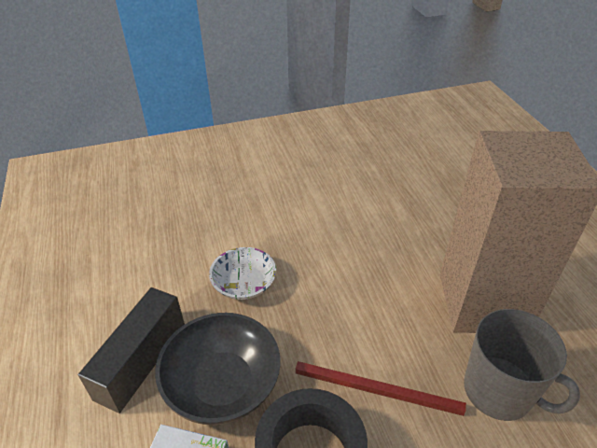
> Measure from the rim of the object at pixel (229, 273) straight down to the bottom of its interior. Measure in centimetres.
2.1 cm
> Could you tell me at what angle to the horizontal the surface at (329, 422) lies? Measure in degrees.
90°
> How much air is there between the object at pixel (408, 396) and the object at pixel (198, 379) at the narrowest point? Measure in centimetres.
2.4 cm
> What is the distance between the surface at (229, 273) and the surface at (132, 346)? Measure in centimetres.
18.3 cm
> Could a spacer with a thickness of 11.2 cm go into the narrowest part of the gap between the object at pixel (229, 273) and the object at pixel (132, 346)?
nope
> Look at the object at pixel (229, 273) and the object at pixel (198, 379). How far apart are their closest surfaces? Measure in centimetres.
3.3 cm
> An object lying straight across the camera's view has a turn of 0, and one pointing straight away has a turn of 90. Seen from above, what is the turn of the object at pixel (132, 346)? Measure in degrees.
66°
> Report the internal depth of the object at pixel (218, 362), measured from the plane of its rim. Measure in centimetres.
3.3 cm
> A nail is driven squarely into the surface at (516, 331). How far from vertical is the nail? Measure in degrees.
86°
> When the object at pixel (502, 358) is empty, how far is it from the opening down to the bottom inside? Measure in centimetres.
8.5 cm
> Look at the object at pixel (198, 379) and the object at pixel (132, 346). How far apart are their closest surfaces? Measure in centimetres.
1.3 cm
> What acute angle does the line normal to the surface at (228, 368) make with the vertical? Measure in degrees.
0°
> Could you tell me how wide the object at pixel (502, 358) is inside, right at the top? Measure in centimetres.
8.6 cm
